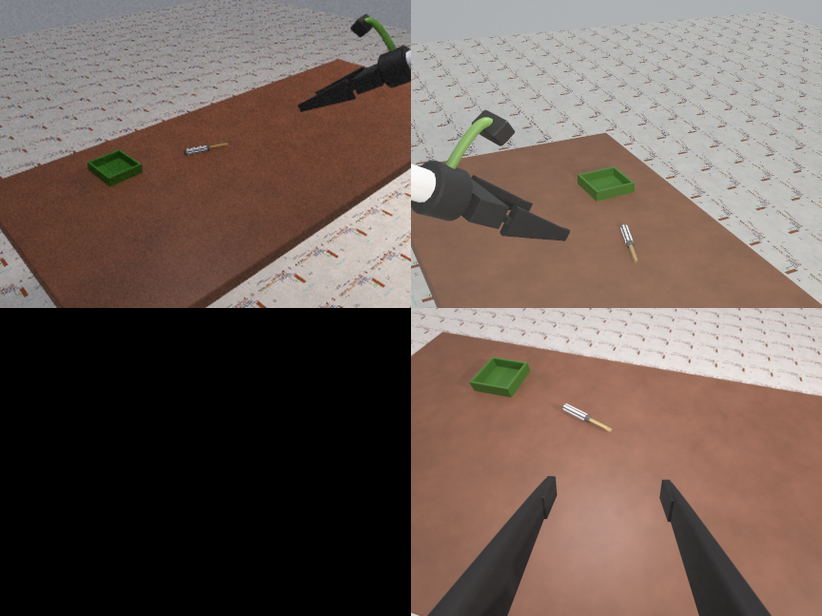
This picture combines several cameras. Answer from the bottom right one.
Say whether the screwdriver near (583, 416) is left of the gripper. Yep
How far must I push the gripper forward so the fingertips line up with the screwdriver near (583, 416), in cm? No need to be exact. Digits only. 29
